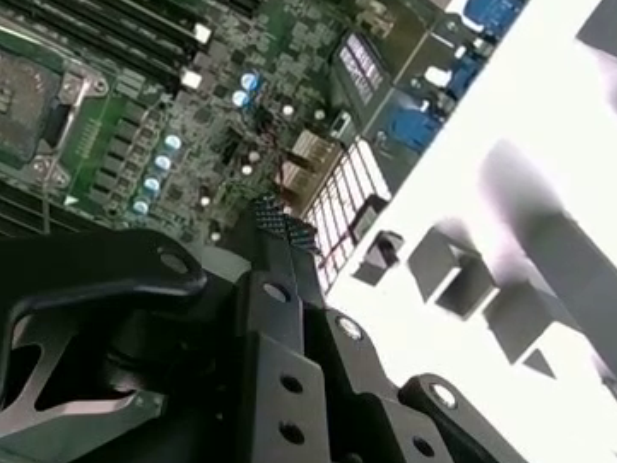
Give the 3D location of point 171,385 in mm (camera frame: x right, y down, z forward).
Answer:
(-22, 25, 108)

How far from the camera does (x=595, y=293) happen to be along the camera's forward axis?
0.35 m

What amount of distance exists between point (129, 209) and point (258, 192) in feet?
0.24

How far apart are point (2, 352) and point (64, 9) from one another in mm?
281

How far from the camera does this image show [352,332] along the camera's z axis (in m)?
0.12

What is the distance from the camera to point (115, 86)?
13.22 inches

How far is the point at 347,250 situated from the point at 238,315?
12.3 centimetres

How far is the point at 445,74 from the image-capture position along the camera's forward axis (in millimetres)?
234

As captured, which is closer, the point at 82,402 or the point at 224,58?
the point at 82,402

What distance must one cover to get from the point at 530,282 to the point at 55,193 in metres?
0.28

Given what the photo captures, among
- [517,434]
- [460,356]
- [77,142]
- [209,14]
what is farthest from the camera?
[517,434]

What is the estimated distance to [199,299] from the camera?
0.11 meters

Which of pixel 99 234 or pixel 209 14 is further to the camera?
pixel 209 14

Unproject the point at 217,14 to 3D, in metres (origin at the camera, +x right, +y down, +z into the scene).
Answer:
(-0.043, -0.102, 0.325)

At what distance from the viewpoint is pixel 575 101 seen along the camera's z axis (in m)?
0.38

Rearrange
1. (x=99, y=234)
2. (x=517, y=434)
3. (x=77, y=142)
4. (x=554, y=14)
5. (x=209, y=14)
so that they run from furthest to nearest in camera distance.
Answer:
(x=517, y=434), (x=77, y=142), (x=209, y=14), (x=554, y=14), (x=99, y=234)

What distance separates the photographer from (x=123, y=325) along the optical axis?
4.04 inches

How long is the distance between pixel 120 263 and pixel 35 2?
0.26 metres

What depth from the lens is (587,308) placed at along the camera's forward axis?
0.35m

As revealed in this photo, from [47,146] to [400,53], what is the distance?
0.639ft

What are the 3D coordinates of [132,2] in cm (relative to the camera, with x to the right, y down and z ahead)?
(-8.3, -10.7, 31.8)

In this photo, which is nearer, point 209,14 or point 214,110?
point 209,14

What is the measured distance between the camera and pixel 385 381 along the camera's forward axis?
114 mm
